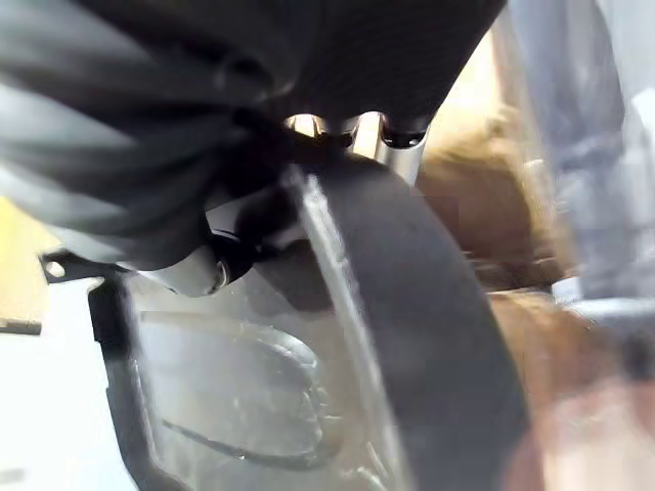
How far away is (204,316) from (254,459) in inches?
2.76

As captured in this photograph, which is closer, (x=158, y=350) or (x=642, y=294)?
(x=642, y=294)

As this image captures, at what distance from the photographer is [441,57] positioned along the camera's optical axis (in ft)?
0.233

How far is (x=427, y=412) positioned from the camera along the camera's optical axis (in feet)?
0.197

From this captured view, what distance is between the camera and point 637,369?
114 millimetres

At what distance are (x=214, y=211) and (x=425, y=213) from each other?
6.6cm

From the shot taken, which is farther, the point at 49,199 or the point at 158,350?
the point at 158,350

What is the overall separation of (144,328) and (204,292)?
0.124 meters

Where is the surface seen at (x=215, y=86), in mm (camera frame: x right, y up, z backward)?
(-16, 29, -54)

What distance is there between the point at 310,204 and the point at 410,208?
23mm

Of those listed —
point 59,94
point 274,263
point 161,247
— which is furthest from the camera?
point 274,263

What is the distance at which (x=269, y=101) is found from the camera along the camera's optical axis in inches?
2.61

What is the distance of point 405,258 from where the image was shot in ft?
0.210

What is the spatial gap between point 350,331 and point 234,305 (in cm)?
9.1

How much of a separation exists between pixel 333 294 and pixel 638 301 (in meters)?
0.145

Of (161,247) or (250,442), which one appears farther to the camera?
(250,442)

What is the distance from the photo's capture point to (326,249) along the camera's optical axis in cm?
6.0

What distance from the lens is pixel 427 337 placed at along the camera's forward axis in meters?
0.061

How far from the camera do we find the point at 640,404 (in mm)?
107

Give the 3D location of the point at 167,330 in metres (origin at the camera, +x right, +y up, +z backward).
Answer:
(-0.080, -0.039, -0.179)

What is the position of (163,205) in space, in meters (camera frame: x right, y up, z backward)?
(-0.027, 0.010, -0.060)

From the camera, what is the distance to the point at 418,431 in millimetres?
61

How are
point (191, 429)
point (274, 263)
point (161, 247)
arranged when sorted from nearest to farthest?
point (161, 247) < point (274, 263) < point (191, 429)
